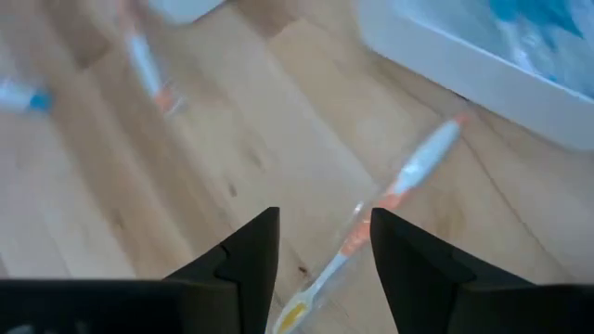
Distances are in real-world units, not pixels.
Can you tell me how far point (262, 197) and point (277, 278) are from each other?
55 mm

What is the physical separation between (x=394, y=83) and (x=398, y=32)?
0.128ft

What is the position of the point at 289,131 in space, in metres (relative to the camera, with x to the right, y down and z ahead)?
(-0.005, -0.026, 0.213)

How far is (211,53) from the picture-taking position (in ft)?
0.759

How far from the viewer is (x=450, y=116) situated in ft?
0.649

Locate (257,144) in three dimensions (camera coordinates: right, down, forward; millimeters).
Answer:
(-28, -17, 216)

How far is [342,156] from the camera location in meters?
0.205

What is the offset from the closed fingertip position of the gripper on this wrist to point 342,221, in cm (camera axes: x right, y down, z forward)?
(1.9, 1.6, 9.0)

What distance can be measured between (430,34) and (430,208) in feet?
0.337

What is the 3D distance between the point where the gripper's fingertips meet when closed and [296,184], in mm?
99

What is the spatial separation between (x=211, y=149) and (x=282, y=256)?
0.092m

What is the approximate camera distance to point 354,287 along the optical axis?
19.2 centimetres

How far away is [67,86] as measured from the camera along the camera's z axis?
0.247 m

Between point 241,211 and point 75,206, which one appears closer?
point 241,211

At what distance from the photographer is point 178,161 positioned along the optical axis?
8.79 inches

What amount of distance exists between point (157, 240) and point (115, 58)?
0.151 meters

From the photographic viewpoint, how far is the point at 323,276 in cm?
19.4

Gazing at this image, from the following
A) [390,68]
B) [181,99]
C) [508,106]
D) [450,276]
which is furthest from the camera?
[181,99]

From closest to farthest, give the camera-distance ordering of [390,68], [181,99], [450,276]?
[450,276], [390,68], [181,99]

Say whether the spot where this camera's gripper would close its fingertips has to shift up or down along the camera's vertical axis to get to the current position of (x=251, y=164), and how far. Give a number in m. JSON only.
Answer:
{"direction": "up", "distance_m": 0.021}

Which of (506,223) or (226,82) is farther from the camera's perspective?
(226,82)

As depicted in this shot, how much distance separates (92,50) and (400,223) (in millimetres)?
280

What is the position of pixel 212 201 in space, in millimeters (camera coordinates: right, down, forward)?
(-60, 24, 215)

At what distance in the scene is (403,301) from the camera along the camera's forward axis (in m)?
0.081

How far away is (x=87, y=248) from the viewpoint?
0.225 m

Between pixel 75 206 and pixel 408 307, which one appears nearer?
pixel 408 307

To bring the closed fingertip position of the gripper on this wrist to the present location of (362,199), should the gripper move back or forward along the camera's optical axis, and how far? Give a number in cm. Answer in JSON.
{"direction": "forward", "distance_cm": 9.0}
